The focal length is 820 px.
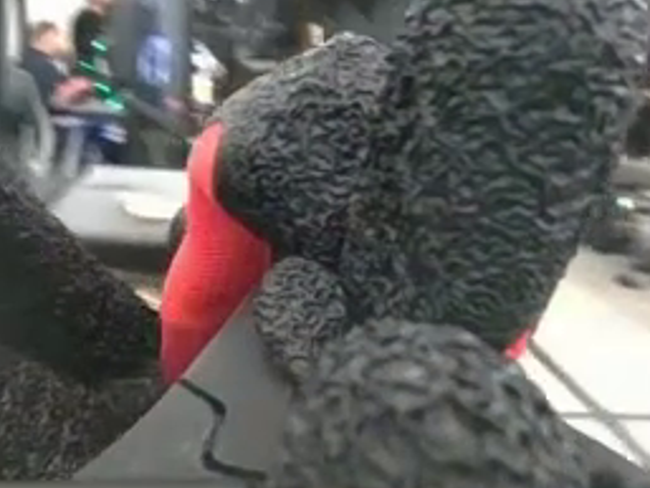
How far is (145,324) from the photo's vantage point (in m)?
0.123

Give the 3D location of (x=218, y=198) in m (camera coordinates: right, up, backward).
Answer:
(-0.013, 0.006, -0.098)

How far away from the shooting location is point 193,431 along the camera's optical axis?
0.065 metres

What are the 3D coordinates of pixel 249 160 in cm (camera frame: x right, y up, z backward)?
(-0.9, 1.0, -9.3)

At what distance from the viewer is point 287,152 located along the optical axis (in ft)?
0.300

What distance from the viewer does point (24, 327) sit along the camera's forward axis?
0.360 ft

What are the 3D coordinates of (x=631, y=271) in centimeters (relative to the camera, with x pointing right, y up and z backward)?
(179.6, -15.1, -510.8)

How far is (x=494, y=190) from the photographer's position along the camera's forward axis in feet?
0.244

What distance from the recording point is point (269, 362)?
0.079m

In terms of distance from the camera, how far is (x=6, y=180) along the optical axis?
10.9 centimetres

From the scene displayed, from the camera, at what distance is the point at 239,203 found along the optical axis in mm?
95

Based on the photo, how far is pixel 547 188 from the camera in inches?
2.92
